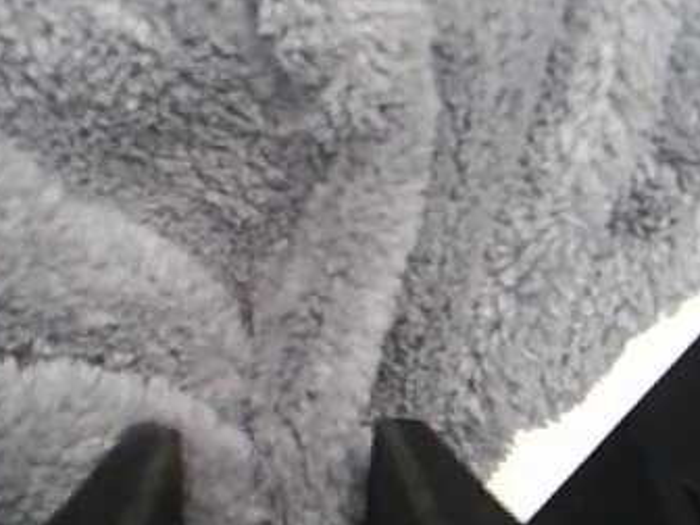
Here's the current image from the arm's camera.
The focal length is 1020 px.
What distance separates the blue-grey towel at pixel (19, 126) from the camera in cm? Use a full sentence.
The blue-grey towel at pixel (19, 126) has a depth from the camera of 11.7cm.

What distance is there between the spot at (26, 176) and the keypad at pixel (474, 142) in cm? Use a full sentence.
I don't see any keypad in this image.

